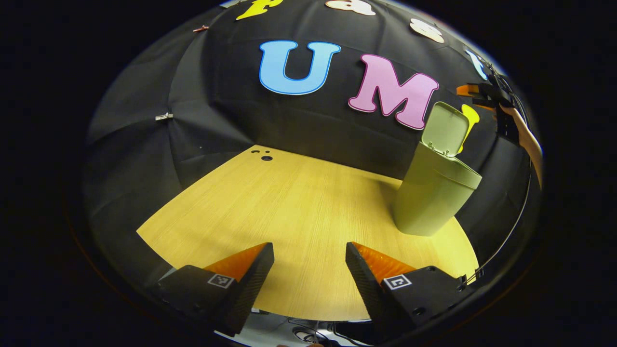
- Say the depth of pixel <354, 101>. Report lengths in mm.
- 536 mm
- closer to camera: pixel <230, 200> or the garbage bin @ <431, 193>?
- The garbage bin @ <431, 193>
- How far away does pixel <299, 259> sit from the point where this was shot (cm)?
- 29.5 cm
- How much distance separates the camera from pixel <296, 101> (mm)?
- 579 mm
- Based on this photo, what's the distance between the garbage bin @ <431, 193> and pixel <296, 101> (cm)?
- 62.0 cm
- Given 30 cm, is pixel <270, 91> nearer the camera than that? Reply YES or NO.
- NO
